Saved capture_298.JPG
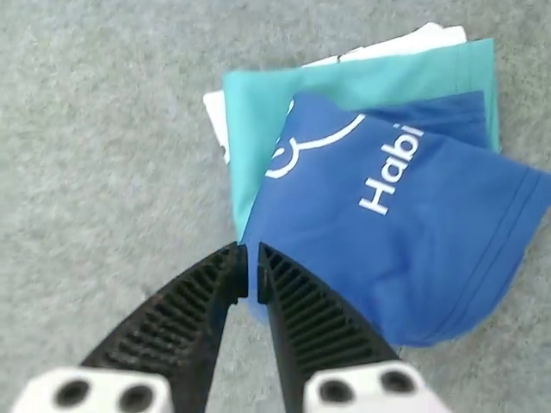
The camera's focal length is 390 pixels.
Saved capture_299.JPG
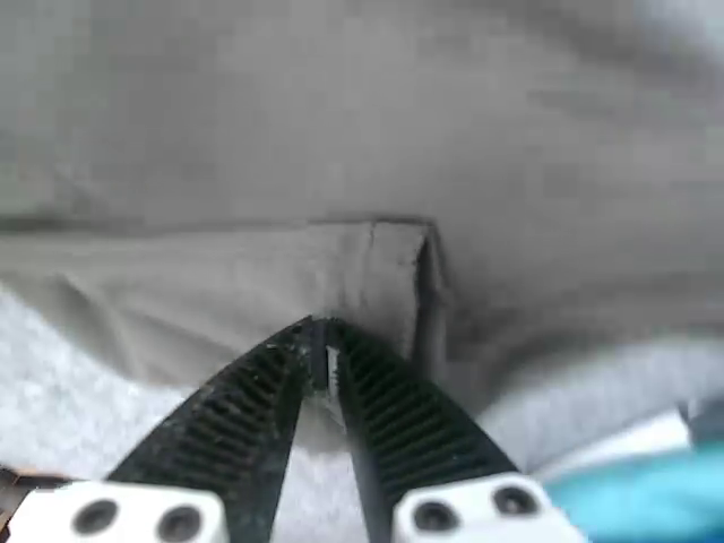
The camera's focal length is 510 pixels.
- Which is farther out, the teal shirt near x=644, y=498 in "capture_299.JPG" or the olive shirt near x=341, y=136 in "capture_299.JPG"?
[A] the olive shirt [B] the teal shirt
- B
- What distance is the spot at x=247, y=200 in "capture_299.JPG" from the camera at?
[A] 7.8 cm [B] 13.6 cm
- B
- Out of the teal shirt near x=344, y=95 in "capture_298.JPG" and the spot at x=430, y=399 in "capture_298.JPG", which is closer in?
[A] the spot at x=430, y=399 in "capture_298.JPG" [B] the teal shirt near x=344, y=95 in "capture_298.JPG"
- A
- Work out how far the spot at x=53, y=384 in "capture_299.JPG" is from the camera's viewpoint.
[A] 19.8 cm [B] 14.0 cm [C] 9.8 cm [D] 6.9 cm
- A
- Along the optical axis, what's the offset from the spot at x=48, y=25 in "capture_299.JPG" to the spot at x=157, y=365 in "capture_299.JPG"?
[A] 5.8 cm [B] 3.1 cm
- A
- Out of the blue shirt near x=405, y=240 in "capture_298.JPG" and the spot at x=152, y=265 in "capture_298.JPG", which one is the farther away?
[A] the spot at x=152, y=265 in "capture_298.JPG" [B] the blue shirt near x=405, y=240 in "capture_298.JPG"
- A
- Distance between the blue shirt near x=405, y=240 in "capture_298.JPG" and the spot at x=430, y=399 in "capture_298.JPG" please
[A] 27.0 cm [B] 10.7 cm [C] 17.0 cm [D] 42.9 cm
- C
